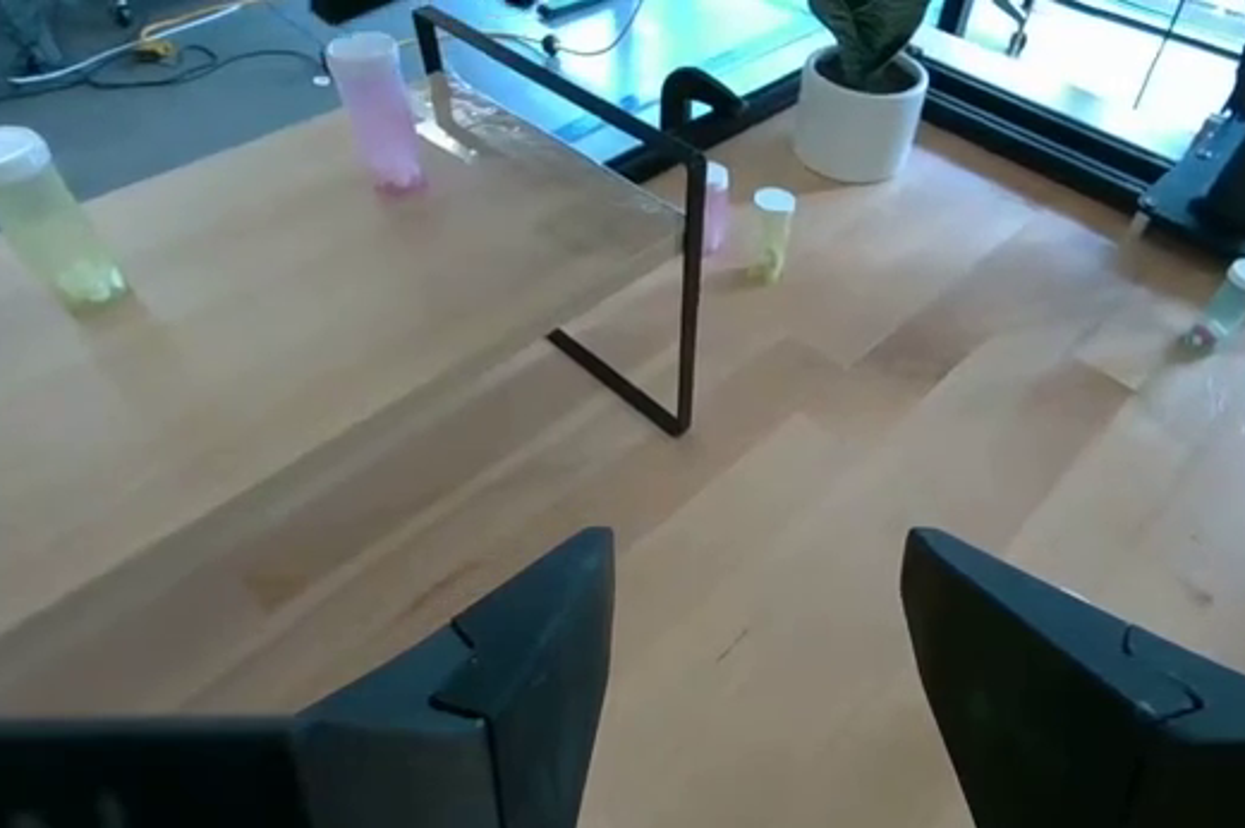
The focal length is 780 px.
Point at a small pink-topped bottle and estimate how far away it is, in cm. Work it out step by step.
Pixel: (360, 51)
Edges: (350, 119), (408, 106)
Apparent size = √((408 − 350)² + (119 − 106)²) = 59 px
Physical size ≈ 2.6 cm
Distance from the camera = focal length × physical size / apparent size = 780 × 2.6 / 59 = 34.4 cm
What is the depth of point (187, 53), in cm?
262.8
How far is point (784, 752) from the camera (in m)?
0.347
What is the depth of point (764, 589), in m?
0.398
